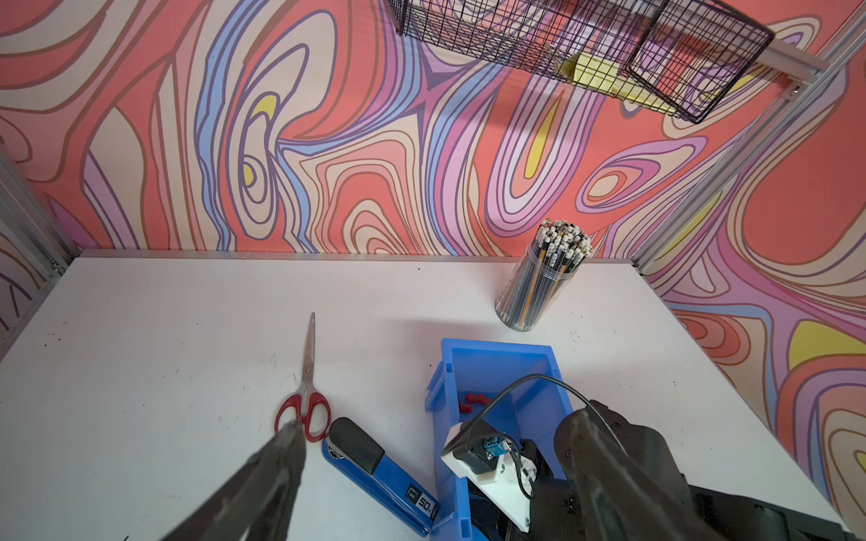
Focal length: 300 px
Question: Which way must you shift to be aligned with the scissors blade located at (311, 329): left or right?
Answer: left

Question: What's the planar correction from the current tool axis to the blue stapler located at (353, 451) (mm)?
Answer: left: 86, down: 219

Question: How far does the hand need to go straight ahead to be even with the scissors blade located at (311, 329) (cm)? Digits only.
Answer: 30.7

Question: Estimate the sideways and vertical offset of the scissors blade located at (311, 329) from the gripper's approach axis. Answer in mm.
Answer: left: 187, down: 200

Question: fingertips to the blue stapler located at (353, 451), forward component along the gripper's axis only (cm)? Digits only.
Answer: 13.9

